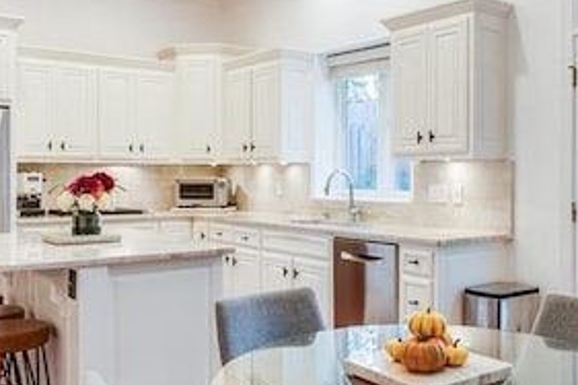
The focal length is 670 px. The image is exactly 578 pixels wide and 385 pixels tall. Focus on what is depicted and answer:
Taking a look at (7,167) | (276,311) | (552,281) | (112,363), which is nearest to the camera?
(276,311)

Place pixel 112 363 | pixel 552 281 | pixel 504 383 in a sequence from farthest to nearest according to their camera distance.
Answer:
pixel 552 281 → pixel 112 363 → pixel 504 383

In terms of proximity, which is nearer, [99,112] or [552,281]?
[552,281]

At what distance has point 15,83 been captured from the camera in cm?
536

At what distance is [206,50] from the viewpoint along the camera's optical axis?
628 cm

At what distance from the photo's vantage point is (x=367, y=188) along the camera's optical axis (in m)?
5.39

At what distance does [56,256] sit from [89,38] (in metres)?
3.81

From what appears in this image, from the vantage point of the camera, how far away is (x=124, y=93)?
6196mm

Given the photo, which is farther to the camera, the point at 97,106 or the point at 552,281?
the point at 97,106

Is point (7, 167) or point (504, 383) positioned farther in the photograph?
point (7, 167)

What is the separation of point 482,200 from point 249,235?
6.55 feet

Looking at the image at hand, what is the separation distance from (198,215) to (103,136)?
1.08 meters

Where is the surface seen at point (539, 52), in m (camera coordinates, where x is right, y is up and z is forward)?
(1.47, 0.82, 3.82)

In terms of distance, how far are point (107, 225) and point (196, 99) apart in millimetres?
1449

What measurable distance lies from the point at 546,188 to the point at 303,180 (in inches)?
97.5

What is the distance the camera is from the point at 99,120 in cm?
607

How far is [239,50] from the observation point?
631 cm

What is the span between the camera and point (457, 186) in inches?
172

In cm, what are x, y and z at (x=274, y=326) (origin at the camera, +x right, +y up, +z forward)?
(-5, -51, 258)

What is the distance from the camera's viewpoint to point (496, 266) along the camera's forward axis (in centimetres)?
399

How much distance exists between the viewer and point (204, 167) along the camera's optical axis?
22.8 ft

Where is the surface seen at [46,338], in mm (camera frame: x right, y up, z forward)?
(-1087, -658, 3144)

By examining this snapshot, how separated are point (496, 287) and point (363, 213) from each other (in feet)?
5.17
